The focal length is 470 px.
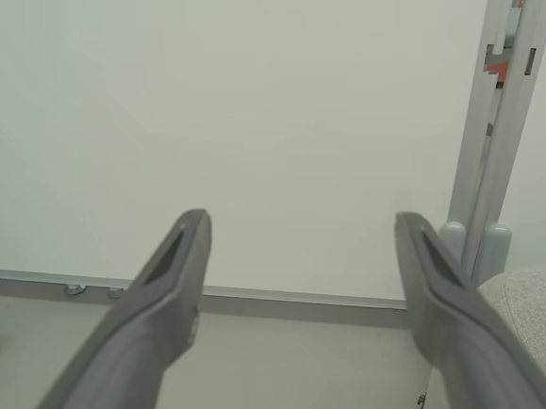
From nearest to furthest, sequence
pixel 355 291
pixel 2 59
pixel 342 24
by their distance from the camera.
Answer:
pixel 342 24
pixel 2 59
pixel 355 291

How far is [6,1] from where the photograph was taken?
609 mm

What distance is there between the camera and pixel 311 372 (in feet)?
2.373

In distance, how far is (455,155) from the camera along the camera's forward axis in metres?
0.633

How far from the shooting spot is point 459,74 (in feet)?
1.907

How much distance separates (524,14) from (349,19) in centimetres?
21.2

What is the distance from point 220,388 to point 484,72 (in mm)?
578

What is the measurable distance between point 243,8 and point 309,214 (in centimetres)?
31.0

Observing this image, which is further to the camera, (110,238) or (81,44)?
(110,238)

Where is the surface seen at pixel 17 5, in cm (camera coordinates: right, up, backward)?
(-34.1, 26.7, -61.0)

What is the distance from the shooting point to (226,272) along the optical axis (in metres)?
0.779

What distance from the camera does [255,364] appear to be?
73.8 centimetres

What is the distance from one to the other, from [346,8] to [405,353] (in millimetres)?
536

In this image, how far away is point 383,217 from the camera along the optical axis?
0.690 m

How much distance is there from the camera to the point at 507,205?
65.3 cm

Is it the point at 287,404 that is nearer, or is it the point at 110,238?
the point at 287,404

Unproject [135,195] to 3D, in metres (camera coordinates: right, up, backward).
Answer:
(-0.213, 0.014, -0.729)

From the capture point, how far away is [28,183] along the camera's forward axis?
29.23 inches

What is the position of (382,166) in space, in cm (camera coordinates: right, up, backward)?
(15.8, 5.4, -65.3)

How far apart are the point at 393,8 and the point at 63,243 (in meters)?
0.636

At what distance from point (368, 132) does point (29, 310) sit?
68.4cm

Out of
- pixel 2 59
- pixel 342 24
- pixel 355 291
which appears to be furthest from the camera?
pixel 355 291

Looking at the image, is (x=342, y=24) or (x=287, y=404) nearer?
(x=342, y=24)
